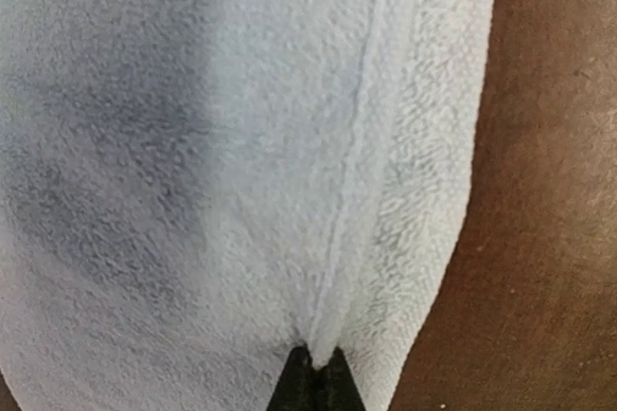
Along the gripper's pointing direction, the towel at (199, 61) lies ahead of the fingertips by 19 millimeters.
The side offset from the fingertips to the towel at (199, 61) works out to 25 millimeters to the left.
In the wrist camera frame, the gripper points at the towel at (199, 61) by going up.
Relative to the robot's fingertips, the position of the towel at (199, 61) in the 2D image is higher.
